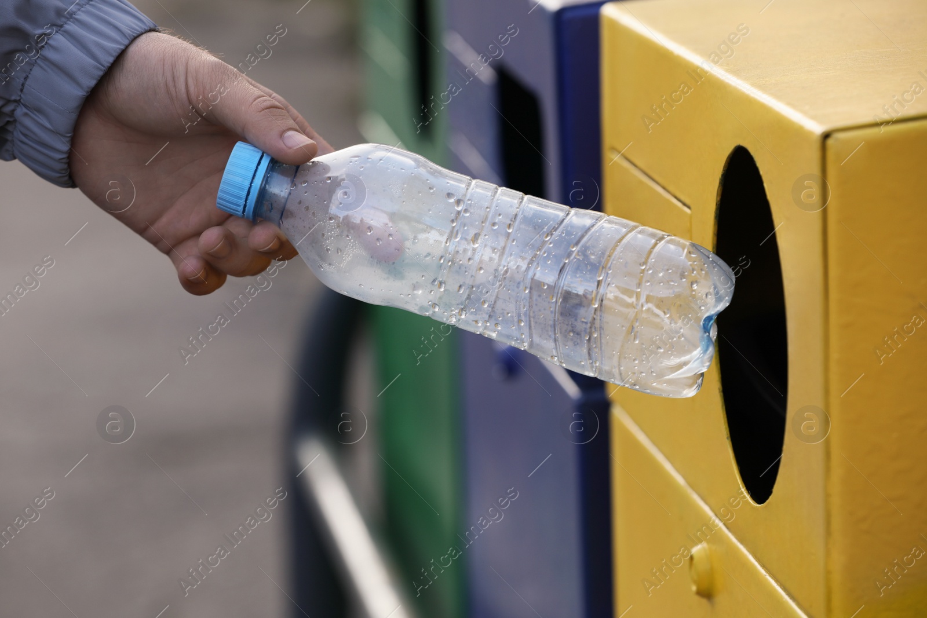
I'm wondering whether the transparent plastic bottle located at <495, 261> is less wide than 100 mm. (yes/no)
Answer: yes
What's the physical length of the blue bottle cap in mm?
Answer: 28 mm
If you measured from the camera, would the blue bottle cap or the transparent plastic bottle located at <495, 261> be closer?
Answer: the blue bottle cap
